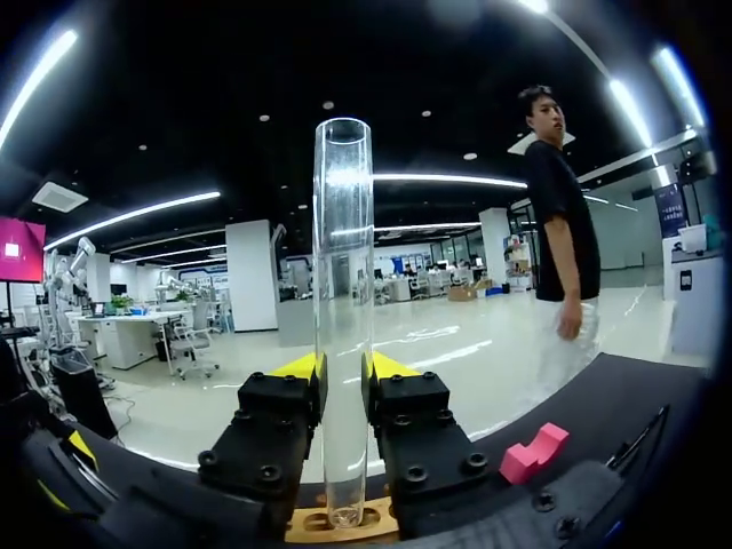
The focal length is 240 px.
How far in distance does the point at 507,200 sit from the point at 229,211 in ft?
21.594

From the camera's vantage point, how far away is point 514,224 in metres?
5.278

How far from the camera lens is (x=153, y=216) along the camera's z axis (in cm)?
367.6

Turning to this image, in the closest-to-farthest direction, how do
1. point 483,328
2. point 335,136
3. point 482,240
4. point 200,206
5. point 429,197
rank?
point 335,136 → point 483,328 → point 200,206 → point 429,197 → point 482,240

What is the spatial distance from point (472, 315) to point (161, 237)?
6798 millimetres

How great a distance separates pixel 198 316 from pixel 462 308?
460.6 centimetres

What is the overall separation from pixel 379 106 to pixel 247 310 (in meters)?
4.249

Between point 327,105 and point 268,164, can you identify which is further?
point 268,164

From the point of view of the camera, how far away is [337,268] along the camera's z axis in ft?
0.283

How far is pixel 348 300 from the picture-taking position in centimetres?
8.6

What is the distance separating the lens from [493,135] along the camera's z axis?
2818 mm

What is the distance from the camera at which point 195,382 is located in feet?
6.705

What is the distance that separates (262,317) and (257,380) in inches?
192.24

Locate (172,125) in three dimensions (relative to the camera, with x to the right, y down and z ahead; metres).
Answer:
(-2.093, -1.650, 1.868)

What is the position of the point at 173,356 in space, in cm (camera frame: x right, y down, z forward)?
(-247.2, 125.0, 251.1)

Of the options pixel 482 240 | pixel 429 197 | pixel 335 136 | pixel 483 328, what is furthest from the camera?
pixel 482 240

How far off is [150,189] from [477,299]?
6906 millimetres

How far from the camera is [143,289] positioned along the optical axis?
4.053 meters

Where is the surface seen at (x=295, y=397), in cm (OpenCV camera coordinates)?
(-1.8, 4.2, 6.8)

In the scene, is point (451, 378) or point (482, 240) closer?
point (451, 378)

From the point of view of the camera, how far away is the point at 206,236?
5146 millimetres

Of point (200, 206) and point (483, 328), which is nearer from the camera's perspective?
point (483, 328)

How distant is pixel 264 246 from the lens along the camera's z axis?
468.0cm
